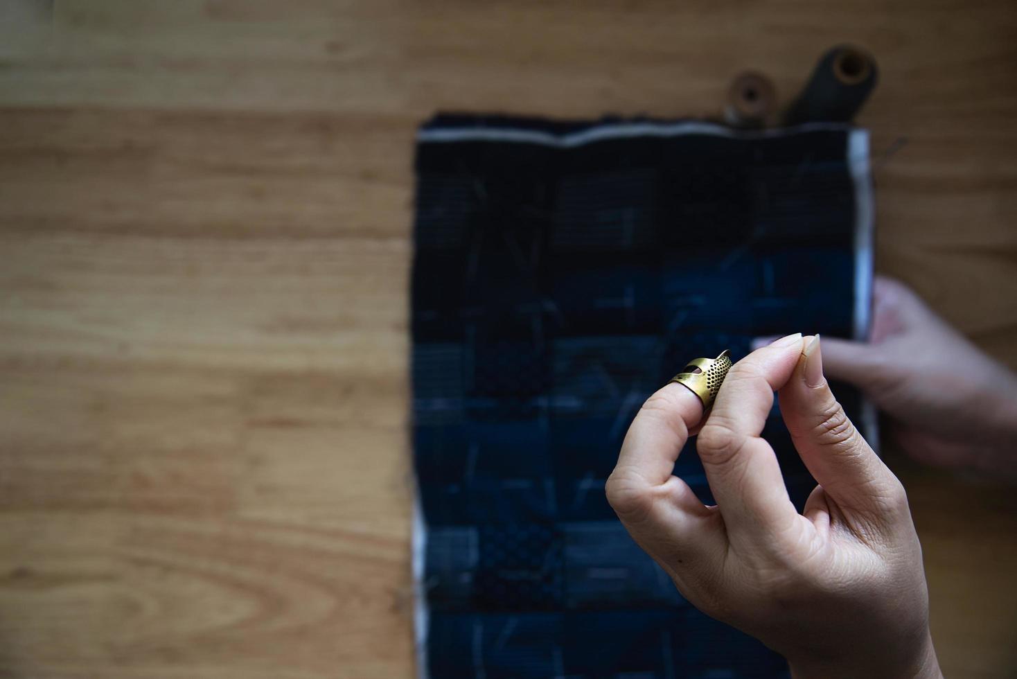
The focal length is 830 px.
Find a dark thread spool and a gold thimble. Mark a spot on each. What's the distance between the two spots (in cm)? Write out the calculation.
Dark thread spool: at (835, 87), depth ~ 43.0 cm
Gold thimble: at (705, 376), depth ~ 27.0 cm
Offset across the image ~ 17.7 cm
Depth offset = 43.0 - 27.0 = 16.0 cm
Distance = sqrt(offset across the image**2 + depth offset**2) = sqrt(17.7**2 + 16.0**2) = 23.9 cm
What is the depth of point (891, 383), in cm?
40.9
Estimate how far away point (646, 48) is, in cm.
48.6
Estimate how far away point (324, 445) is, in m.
0.464
